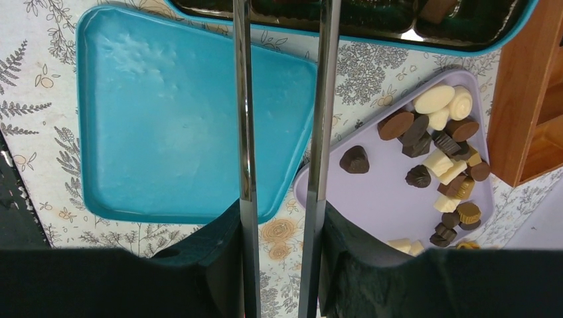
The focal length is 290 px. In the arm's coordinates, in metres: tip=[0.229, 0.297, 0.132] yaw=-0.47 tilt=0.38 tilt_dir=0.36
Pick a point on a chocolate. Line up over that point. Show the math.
Chocolate: pixel (354, 163)
Going straight down, the gripper lands at: (246, 105)
Offset right in the picture ≈ 0.105 m
Offset up in the picture ≈ -0.070 m
Picture right, in the arm's axes = (cos(yaw), sin(yaw)) = (cos(-0.47), sin(-0.47)) = (0.892, -0.453)
Picture up, in the arm's axes = (-sin(yaw), cos(yaw)) = (0.453, 0.892)
Move = offset right × picture right + offset up × picture up = 0.105 × (0.892, -0.453) + (-0.070) × (0.453, 0.892) = (0.062, -0.110) m
New position = tip + move = (0.229, 0.297) + (0.062, -0.110) = (0.291, 0.187) m
Distance to move = √(0.062² + (-0.110)²) = 0.126 m
Lined up before the move (within 0.02 m)? 0.126 ≥ 0.02, so no
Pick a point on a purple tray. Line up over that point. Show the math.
Purple tray: pixel (388, 207)
Going straight down, the gripper lands at: (246, 105)
Offset right in the picture ≈ 0.175 m
Offset up in the picture ≈ -0.163 m
Picture right, in the arm's axes = (cos(yaw), sin(yaw)) = (cos(-0.47), sin(-0.47)) = (0.892, -0.453)
Picture up, in the arm's axes = (-sin(yaw), cos(yaw)) = (0.453, 0.892)
Move = offset right × picture right + offset up × picture up = 0.175 × (0.892, -0.453) + (-0.163) × (0.453, 0.892) = (0.082, -0.225) m
New position = tip + move = (0.229, 0.297) + (0.082, -0.225) = (0.311, 0.072) m
Distance to move = √(0.082² + (-0.225)²) = 0.239 m
Lined up before the move (within 0.02 m)? 0.239 ≥ 0.02, so no
